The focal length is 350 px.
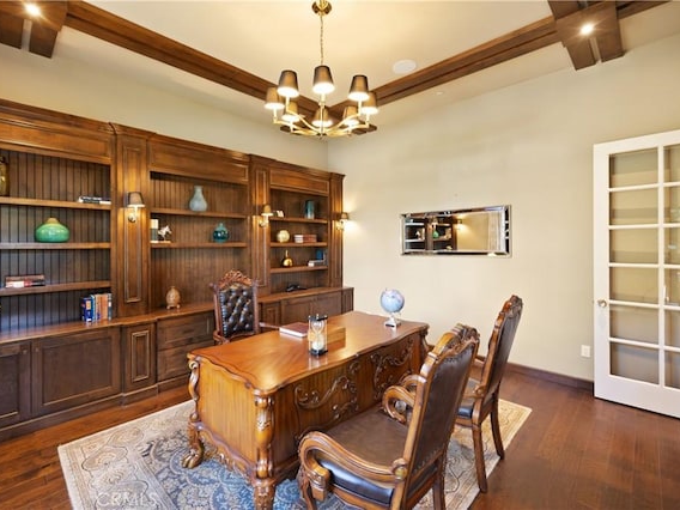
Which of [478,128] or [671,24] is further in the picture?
[478,128]

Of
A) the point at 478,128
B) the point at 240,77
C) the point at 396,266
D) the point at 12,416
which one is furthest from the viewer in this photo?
the point at 396,266

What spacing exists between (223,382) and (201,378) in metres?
0.29

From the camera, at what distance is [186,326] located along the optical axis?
363cm

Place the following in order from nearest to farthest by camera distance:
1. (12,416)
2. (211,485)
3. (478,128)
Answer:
(211,485) < (12,416) < (478,128)

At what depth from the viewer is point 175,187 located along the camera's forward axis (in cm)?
406

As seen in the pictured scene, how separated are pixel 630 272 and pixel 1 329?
5.64 metres

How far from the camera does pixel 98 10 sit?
257 centimetres

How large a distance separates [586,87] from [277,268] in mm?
4135

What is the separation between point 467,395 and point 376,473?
3.44 feet

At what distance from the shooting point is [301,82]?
12.4 ft

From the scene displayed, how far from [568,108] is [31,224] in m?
5.33

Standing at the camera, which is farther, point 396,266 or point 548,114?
point 396,266

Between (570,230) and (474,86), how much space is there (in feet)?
6.21

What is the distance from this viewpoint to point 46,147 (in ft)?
9.38

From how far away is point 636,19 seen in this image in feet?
9.39

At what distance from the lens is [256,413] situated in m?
1.72

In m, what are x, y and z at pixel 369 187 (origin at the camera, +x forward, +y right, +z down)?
(5.45, 0.45, -1.06)

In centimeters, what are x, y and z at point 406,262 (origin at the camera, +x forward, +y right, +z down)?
(497, 94, 11)

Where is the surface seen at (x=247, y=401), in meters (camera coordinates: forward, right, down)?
(1.83, -0.50, 0.78)

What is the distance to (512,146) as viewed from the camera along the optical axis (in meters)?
4.01

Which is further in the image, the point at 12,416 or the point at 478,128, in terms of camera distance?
the point at 478,128

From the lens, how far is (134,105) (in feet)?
12.1
